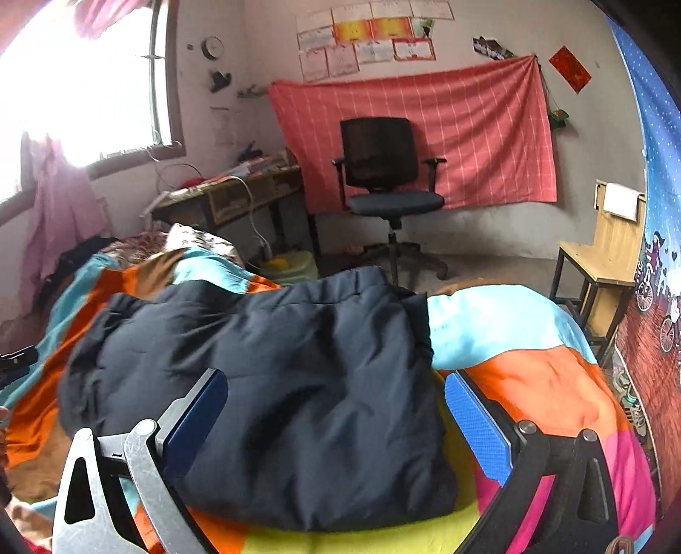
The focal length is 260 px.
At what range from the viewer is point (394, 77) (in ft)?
3.901

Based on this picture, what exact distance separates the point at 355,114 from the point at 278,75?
702 millimetres

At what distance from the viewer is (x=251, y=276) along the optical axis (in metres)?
0.644

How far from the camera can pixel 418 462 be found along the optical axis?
0.150 meters

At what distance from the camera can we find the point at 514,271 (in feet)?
4.684

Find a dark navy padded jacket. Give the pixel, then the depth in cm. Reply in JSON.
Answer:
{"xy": [273, 384], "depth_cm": 19.9}

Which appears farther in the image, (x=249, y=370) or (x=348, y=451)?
(x=249, y=370)

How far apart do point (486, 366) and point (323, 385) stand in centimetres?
24.4

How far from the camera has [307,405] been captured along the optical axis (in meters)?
0.198

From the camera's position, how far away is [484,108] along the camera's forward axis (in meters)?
1.131

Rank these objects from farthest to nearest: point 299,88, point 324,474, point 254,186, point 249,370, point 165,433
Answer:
1. point 299,88
2. point 254,186
3. point 249,370
4. point 324,474
5. point 165,433

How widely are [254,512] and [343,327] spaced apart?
0.194 metres

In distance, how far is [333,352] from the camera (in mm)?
246

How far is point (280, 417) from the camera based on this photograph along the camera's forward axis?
0.186m

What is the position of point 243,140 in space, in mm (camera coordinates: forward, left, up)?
(1488, 643, 1069)

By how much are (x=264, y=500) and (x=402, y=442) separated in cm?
11.2

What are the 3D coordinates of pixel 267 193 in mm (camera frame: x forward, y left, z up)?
(1247, 362, 532)

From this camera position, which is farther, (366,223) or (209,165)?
(366,223)

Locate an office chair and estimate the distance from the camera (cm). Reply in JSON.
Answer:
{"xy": [383, 171], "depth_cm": 141.0}
